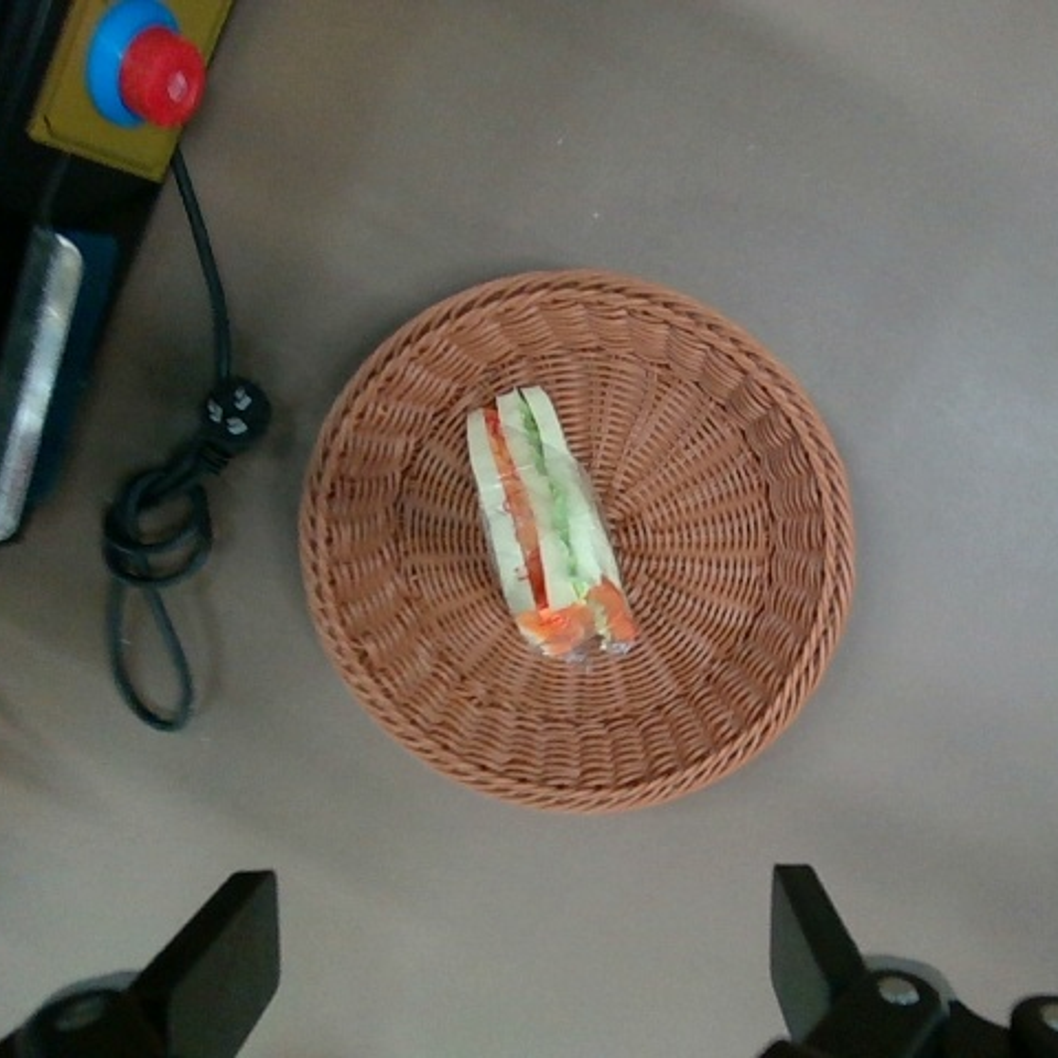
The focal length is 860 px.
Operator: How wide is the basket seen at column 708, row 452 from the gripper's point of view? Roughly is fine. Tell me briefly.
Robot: Around 29 cm, I'd say.
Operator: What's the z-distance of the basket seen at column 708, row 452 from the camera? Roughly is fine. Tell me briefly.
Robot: 48 cm from the camera.
